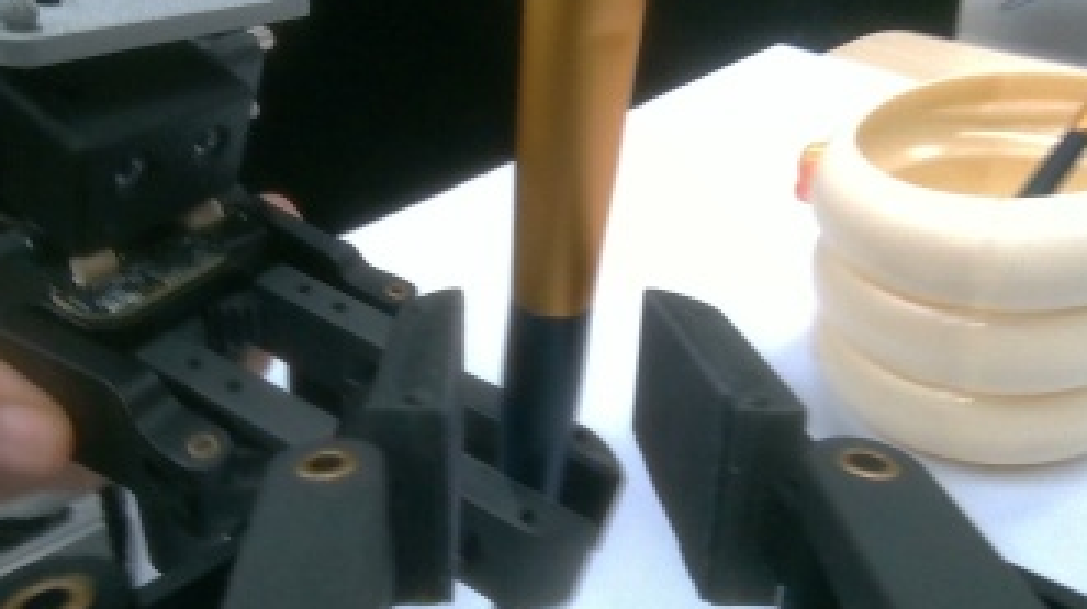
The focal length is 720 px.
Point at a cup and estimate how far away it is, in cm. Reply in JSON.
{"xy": [1003, 297], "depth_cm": 18.7}
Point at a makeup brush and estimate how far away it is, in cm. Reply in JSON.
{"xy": [571, 143], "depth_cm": 9.7}
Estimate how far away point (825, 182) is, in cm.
22.5
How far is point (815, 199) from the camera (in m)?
0.23
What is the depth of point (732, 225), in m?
0.38
